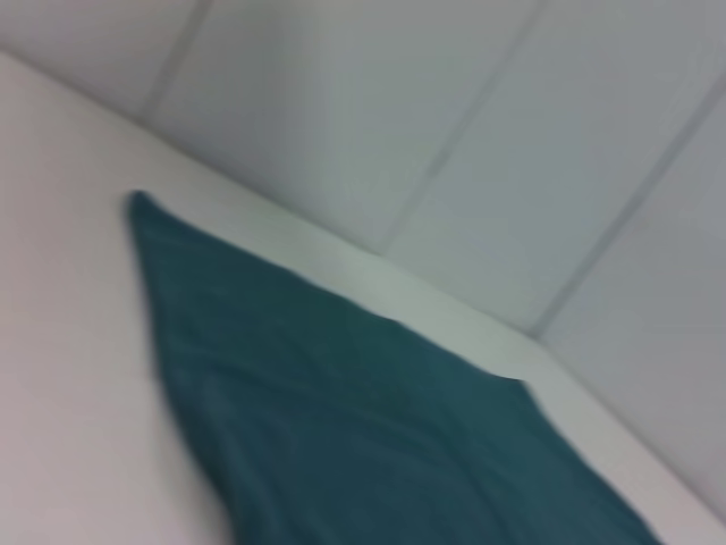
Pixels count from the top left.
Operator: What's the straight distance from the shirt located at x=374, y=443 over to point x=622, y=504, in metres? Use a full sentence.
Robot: In the real scene, the shirt located at x=374, y=443 and point x=622, y=504 are separated by 0.337 metres, point to point.
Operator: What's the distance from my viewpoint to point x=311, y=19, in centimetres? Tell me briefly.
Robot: The camera is separated from point x=311, y=19 by 91.6 centimetres.
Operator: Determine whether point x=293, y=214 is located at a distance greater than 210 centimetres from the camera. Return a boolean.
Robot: false
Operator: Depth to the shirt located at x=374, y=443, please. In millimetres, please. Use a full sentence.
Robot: The z-distance from the camera to the shirt located at x=374, y=443 is 486 millimetres.
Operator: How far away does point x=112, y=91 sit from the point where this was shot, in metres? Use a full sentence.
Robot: The estimated depth of point x=112, y=91 from the camera is 0.878 metres.
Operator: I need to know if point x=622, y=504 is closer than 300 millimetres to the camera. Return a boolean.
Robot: false
